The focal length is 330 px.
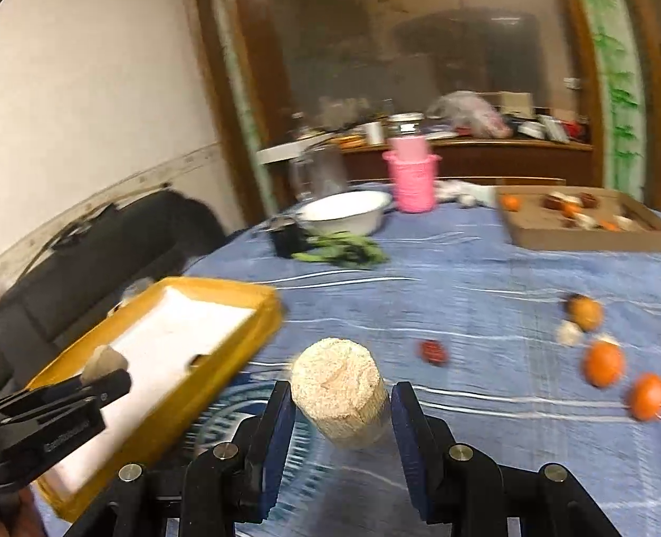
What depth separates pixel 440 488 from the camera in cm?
5.8

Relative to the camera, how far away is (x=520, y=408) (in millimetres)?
191

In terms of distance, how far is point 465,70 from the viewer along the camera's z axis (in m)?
0.91

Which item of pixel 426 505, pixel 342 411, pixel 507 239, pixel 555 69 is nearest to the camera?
pixel 426 505

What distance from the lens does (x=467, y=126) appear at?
2.933 feet

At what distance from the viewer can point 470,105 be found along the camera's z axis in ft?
2.77

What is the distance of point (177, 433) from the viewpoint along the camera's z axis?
0.23 metres

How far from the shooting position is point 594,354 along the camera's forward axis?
18.2 cm

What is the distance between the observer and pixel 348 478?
178 millimetres

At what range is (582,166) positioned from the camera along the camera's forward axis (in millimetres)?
706

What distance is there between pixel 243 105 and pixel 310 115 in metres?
0.35

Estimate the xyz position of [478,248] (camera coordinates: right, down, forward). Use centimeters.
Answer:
(20.2, -3.1, 41.2)

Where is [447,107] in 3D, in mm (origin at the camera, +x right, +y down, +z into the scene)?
(374, -542, 929)

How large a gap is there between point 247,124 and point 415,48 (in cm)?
85.7

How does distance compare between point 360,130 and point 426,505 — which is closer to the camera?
point 426,505

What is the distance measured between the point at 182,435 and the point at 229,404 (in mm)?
53

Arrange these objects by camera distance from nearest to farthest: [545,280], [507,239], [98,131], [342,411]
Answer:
[342,411]
[545,280]
[507,239]
[98,131]

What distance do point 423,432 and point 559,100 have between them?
1230mm

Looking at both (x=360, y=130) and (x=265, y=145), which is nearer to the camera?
(x=360, y=130)

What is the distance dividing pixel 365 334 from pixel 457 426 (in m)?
0.14

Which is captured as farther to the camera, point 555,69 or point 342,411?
point 555,69

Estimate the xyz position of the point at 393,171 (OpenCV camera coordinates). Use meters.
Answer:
(0.115, -0.181, 0.577)

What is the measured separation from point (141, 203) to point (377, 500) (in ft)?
4.34
